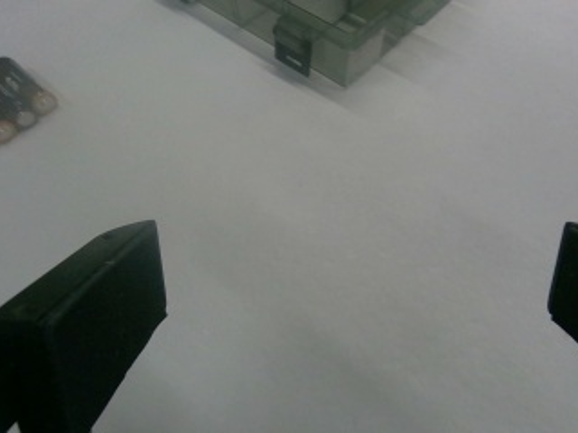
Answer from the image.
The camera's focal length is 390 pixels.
further back: the surface at (573,123) or the surface at (354,340)	surface at (573,123)
further back: the surface at (497,282) or the surface at (237,116)	surface at (237,116)
direct distance the surface at (497,282)–the surface at (354,340) (meters)	0.08
